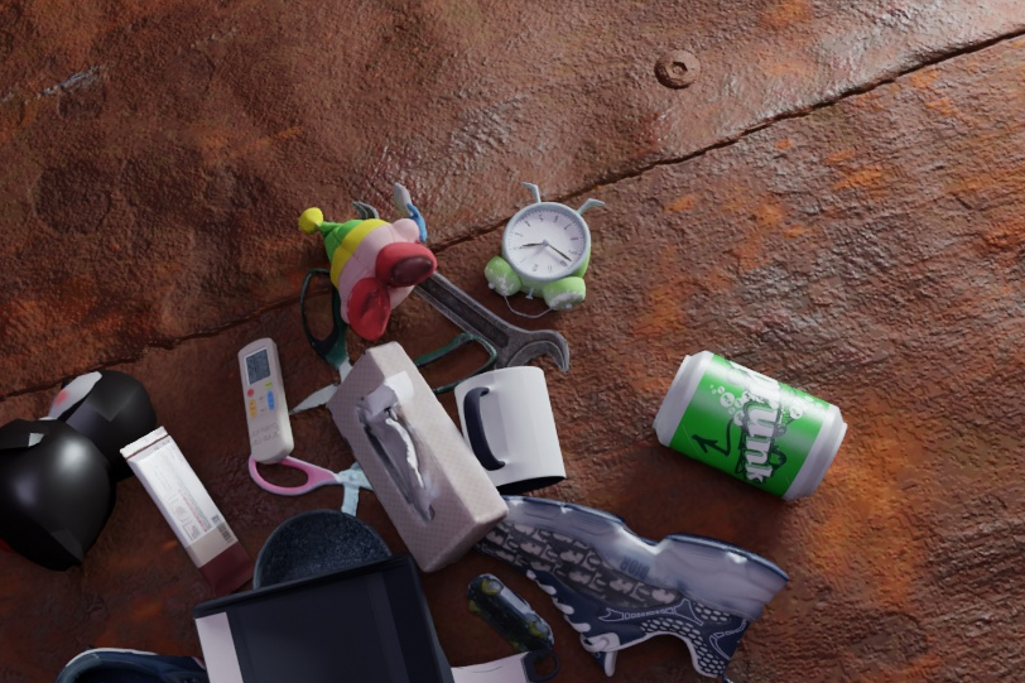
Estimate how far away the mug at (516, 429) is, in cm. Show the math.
Edges: (494, 369), (523, 493)
Actual size parallel to the image plane ~ 10.9 cm
Size in the image = sqrt((523 - 494)**2 + (493 - 369)**2) = 127 px
Focal length ~ 1160 px
Depth = focal length * actual size / size in the image = 1160 * 10.9 / 127 = 99.6 cm
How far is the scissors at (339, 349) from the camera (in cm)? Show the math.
Edges: (309, 345), (493, 346)
Actual size parallel to the image plane ~ 17.0 cm
Size in the image = sqrt((493 - 309)**2 + (346 - 345)**2) = 184 px
Depth = focal length * actual size / size in the image = 1160 * 17.0 / 184 = 107.2 cm
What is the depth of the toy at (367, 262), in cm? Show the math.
Edges: (310, 207), (376, 341)
Actual size parallel to the image plane ~ 13.6 cm
Size in the image = sqrt((376 - 310)**2 + (341 - 207)**2) = 149 px
Depth = focal length * actual size / size in the image = 1160 * 13.6 / 149 = 105.9 cm
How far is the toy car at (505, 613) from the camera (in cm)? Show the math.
Edges: (471, 580), (551, 651)
Actual size parallel to the image plane ~ 9.2 cm
Size in the image = sqrt((551 - 471)**2 + (651 - 580)**2) = 107 px
Depth = focal length * actual size / size in the image = 1160 * 9.2 / 107 = 99.7 cm
